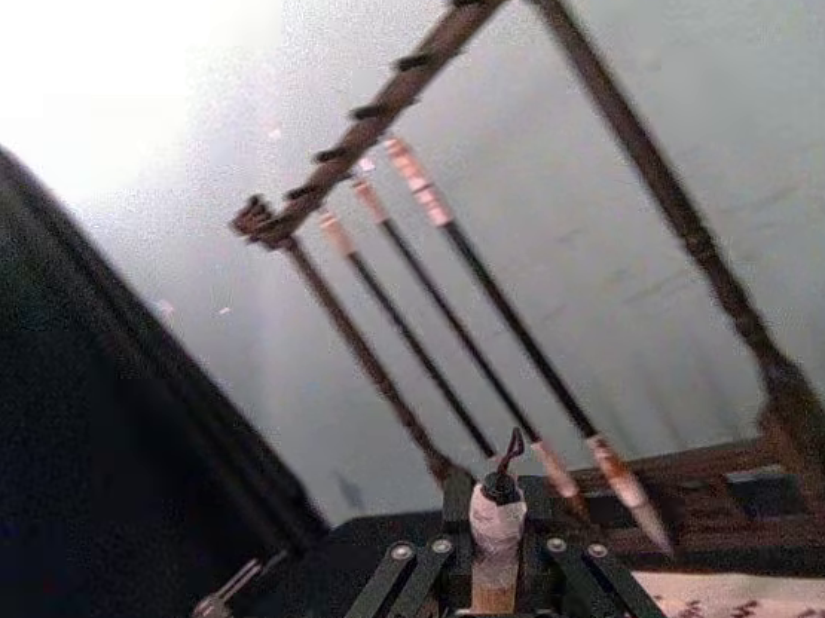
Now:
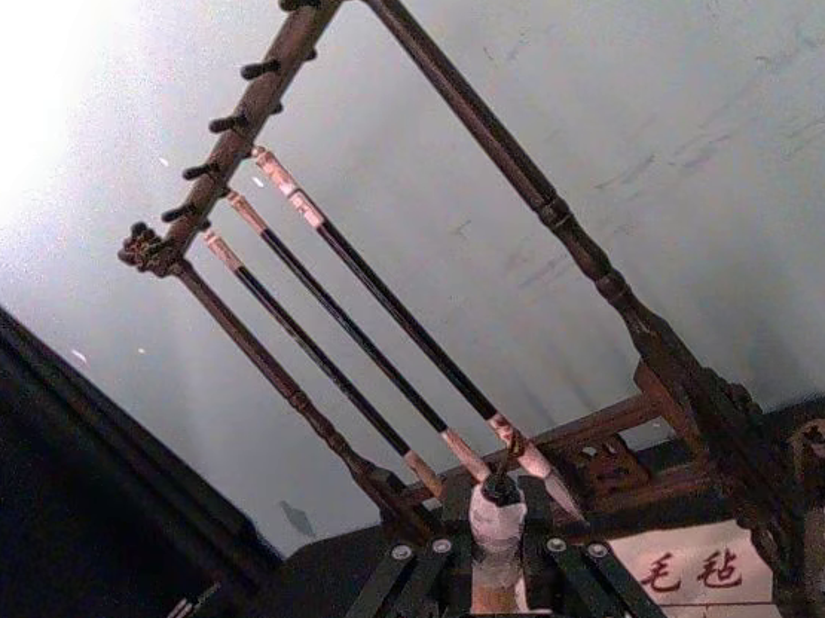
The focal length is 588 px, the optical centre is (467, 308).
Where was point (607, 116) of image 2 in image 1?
[750, 140]
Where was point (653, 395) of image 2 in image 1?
[772, 441]
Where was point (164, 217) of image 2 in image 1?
[286, 196]
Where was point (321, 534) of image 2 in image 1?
[372, 509]
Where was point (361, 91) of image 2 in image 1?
[488, 86]
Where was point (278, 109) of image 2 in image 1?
[418, 100]
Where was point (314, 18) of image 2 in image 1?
[477, 15]
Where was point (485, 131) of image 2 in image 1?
[640, 150]
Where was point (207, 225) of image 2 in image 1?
[323, 205]
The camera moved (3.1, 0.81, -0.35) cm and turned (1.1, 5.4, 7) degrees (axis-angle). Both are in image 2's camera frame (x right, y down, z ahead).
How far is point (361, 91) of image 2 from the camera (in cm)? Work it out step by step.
Same point in image 1: (488, 86)
Lens distortion: small
Without the rotation = (488, 86) rotated by (-1.1, -5.4, -7) degrees = (406, 101)
Disparity in x = 406 - 361 = 45 px
Pixels from centre = 406 - 467 = -61 px
Depth = (focal length * move right - pixels from centre * move ahead) / disparity = (588 * 3.1 - (-61) * (-0.35)) / 45 = (1822.8 - 21.35) / 45 = 1801.45 / 45 = 40.0 cm
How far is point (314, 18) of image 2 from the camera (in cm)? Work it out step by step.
Same point in image 1: (477, 15)
Lens distortion: small
Without the rotation = (477, 15) rotated by (-1.1, -5.4, -7) degrees = (387, 32)
Disparity in x = 387 - 314 = 73 px
Pixels from centre = 387 - 467 = -80 px
Depth = (focal length * move right - pixels from centre * move ahead) / disparity = (588 * 3.1 - (-80) * (-0.35)) / 73 = (1822.8 - 28) / 73 = 1794.8 / 73 = 24.6 cm
